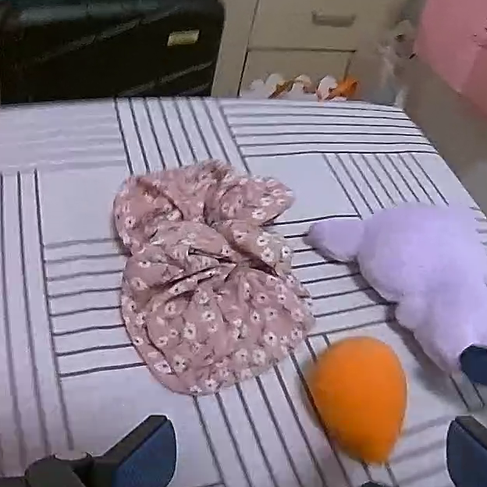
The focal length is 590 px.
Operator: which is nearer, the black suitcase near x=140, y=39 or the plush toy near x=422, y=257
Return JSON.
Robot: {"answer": "plush toy"}
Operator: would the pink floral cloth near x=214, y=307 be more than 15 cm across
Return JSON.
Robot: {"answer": false}
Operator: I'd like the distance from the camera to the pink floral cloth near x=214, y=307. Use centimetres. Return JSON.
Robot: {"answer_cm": 25}
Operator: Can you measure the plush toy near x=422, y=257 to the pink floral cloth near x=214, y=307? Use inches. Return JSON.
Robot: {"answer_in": 4}
